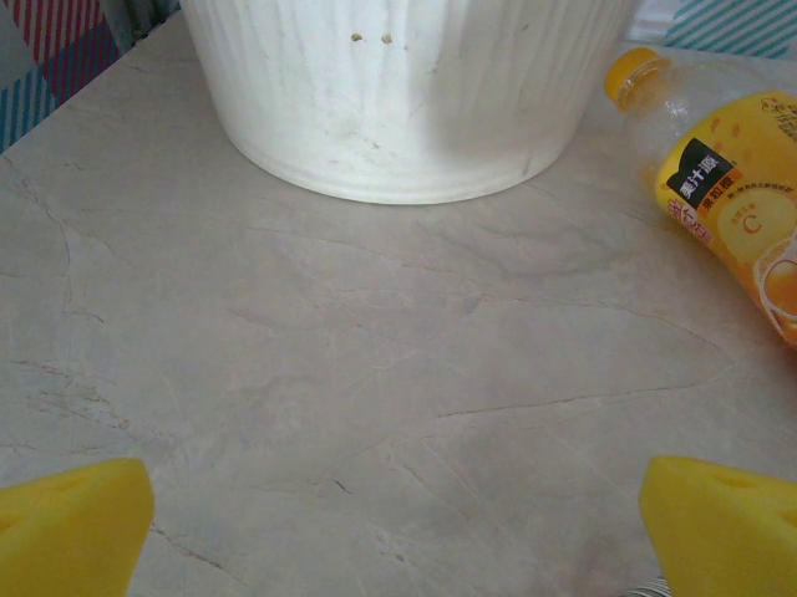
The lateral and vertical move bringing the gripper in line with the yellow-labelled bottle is 13.4 cm to the right and 2.0 cm up.
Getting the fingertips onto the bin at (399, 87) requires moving 0.3 cm to the right, 6.4 cm up and 13.8 cm forward.
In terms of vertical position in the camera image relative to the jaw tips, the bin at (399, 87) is further up.
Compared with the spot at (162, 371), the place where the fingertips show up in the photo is lower.
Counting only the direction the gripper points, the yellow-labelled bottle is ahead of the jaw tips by 11.7 cm.
